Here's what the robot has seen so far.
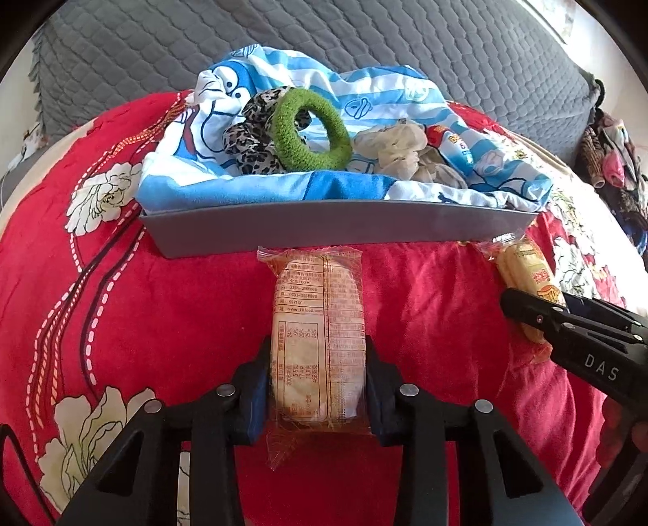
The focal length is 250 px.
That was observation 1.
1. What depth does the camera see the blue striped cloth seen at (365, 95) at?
25 cm.
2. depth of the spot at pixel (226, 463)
4 cm.
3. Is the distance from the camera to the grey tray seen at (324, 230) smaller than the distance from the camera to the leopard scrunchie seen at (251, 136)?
Yes.
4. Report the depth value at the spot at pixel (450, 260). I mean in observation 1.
16 cm.
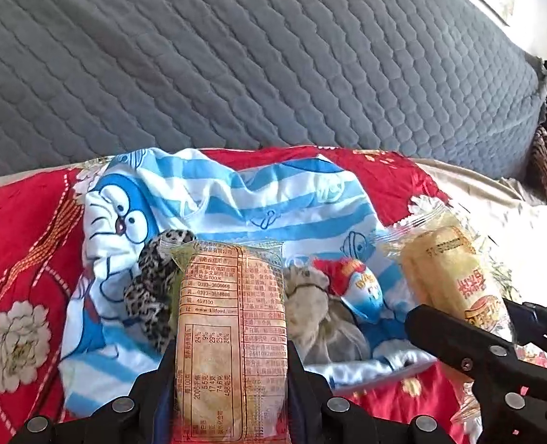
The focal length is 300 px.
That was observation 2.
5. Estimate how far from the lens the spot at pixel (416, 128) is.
68 cm.
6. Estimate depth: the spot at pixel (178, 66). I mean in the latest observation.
45 cm.
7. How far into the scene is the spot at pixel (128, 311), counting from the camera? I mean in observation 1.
11 cm.
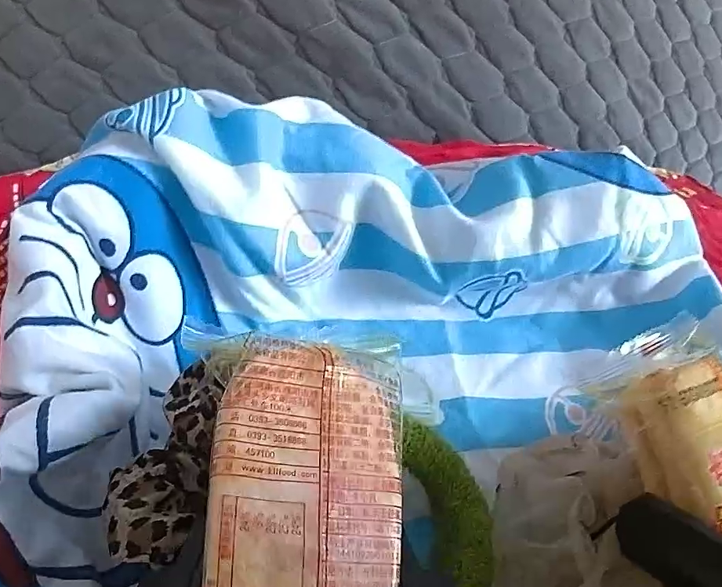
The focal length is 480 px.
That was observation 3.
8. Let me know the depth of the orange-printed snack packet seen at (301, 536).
8 cm.
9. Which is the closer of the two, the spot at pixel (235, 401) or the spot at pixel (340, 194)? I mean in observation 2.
The spot at pixel (235, 401).
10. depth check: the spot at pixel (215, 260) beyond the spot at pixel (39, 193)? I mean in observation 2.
No.
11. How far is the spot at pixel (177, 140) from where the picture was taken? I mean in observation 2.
52 cm.
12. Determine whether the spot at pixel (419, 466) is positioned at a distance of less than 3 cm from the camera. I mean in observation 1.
No.
